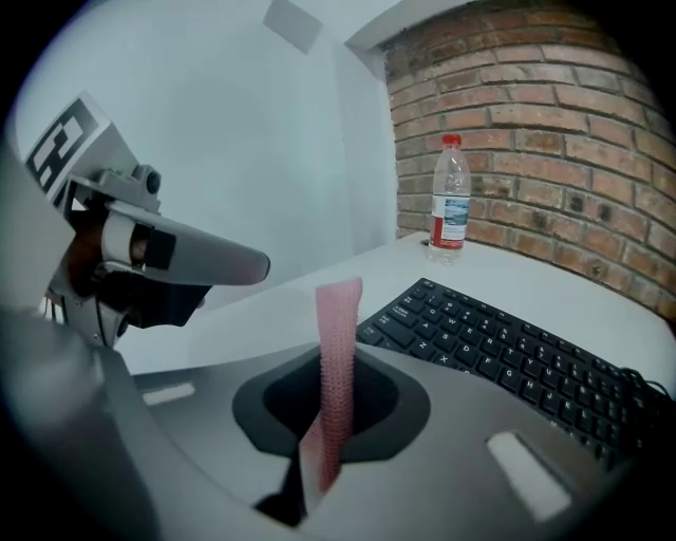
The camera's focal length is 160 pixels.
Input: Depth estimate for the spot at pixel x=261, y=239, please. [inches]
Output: 15.3 inches.
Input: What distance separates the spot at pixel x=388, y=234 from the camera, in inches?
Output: 22.2 inches.
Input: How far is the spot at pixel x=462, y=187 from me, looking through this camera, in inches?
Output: 7.9 inches.
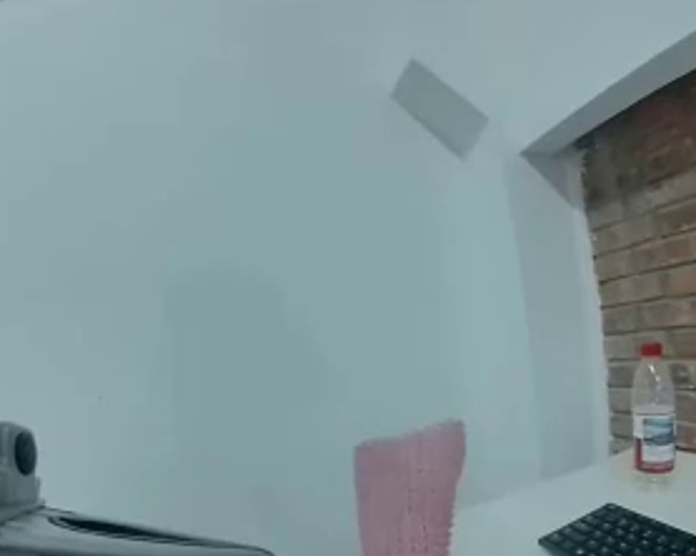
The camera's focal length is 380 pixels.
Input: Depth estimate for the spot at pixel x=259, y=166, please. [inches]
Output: 32.4 inches.
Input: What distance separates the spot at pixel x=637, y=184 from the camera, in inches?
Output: 25.6 inches.
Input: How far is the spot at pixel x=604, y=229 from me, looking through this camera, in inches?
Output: 28.9 inches.
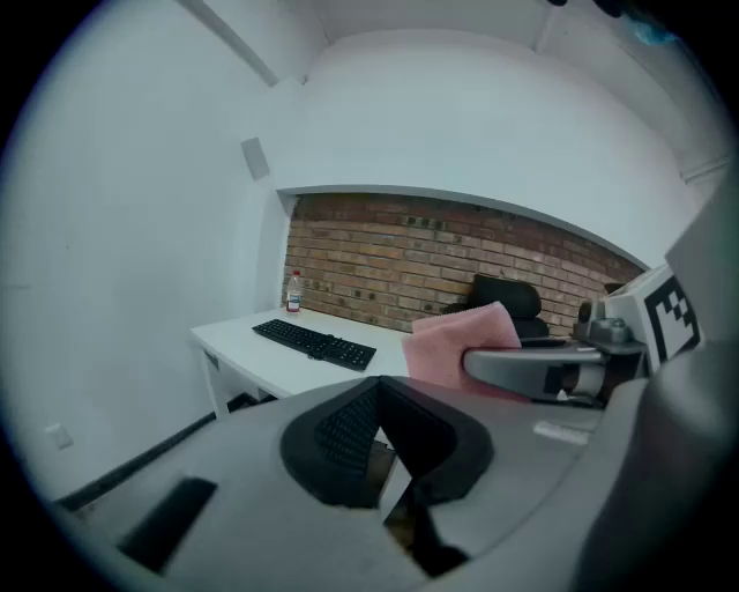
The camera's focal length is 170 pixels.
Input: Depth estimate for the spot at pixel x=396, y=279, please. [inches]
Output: 33.9 inches.
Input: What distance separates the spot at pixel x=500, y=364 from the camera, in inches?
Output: 4.1 inches.
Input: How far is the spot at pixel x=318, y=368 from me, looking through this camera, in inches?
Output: 17.7 inches.
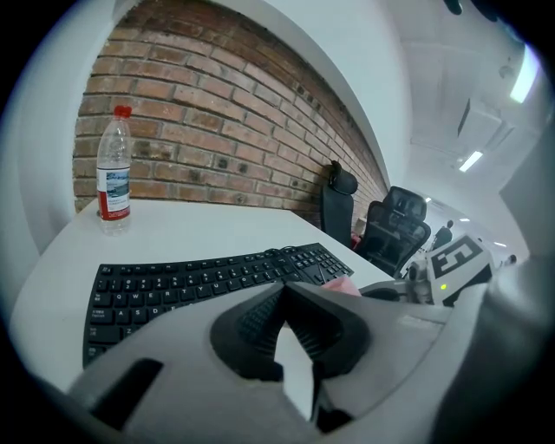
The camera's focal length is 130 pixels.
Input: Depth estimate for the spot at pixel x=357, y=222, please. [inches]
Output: 67.6 inches.
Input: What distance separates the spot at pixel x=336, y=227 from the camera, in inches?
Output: 28.0 inches.
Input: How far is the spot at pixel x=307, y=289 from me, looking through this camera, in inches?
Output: 3.6 inches.
